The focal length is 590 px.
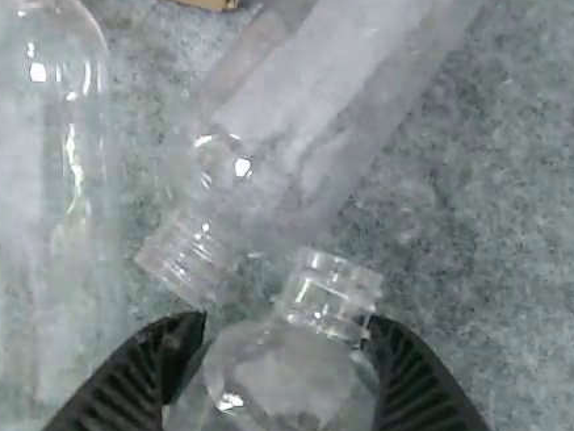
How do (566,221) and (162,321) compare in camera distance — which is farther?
(566,221)

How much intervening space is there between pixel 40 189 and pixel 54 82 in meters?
0.027

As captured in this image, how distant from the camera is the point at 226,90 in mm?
155

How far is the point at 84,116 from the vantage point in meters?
0.152

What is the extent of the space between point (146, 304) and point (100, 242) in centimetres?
1.9

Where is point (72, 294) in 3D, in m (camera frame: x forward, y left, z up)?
(0.143, 0.051, -0.019)

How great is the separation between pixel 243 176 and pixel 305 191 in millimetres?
16

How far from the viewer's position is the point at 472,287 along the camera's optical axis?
0.159 meters

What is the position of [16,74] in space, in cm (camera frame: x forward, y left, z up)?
(14.9, 6.6, 3.4)

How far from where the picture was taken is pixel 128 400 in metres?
0.100

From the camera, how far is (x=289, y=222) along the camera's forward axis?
15.1 centimetres

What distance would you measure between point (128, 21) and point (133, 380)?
0.098 metres

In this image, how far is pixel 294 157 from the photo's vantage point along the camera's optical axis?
14.9 centimetres

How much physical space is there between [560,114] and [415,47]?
0.159 ft

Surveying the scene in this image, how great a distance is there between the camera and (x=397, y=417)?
0.098 meters

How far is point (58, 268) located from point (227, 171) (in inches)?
1.83

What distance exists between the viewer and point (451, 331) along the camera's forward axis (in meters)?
0.155

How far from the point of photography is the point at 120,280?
0.145 metres

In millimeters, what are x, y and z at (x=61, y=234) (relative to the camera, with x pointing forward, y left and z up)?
(145, 54, -5)
